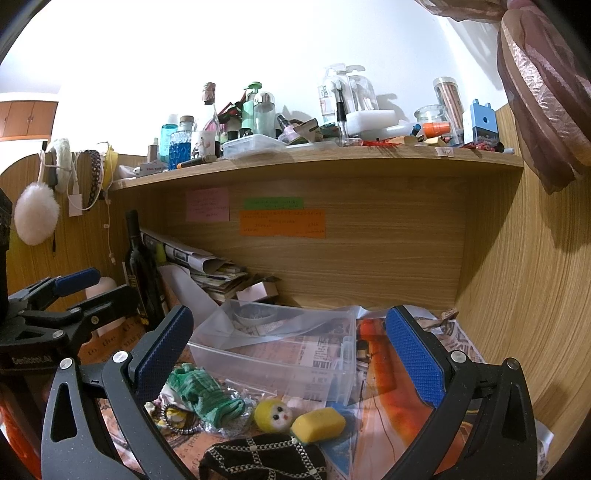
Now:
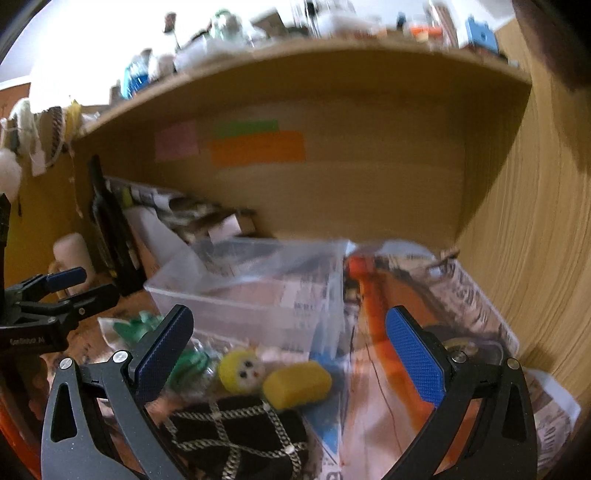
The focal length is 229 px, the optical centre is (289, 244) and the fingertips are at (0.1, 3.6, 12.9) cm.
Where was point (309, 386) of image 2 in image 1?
[328, 425]
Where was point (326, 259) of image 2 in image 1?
[340, 322]
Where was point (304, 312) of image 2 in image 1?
[322, 369]
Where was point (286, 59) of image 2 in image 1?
[319, 161]
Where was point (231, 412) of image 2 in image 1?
[266, 445]
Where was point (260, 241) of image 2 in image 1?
[282, 306]
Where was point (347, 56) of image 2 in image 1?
[369, 160]
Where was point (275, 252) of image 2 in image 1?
[296, 315]
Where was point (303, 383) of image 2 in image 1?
[323, 423]
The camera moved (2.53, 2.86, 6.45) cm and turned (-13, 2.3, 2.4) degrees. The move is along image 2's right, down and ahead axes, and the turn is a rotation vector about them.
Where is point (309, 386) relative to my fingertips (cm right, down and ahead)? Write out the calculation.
Same point in image 1: (328, 425)
Lens distortion: too large to triangulate
Estimated depth ≈ 17.0 cm
Right of the camera ≈ 1.7 cm
Down from the camera ≈ 12.4 cm
From the fingertips = (right, down, depth) - fingertips = (1.7, 12.4, 17.0) - (0.1, 3.6, 12.9) = (1.6, 8.8, 4.1) cm
Would closing now pinch that exact spot? no
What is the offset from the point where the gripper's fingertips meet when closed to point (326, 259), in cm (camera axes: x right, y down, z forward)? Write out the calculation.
Same point in image 1: (340, 322)
Lens distortion: small
Without the rotation = (340, 322) rotated by (13, -2.3, -2.4) degrees = (330, 265)
Shift in y = 265 - 259 = 6 px, too small to triangulate
Estimated depth ≈ 37.1 cm
Right of the camera = (x - centre x) * depth / focal length = (326 - 289) * 37.1 / 229 = 6.0 cm
Down from the camera = (y - centre y) * depth / focal length = (259 - 244) * 37.1 / 229 = 2.4 cm
From the fingertips = (right, down, depth) - fingertips = (6.0, 2.4, 37.1) - (0.1, 3.6, 12.9) = (5.9, -1.2, 24.2) cm
Would closing now pinch that exact spot? no
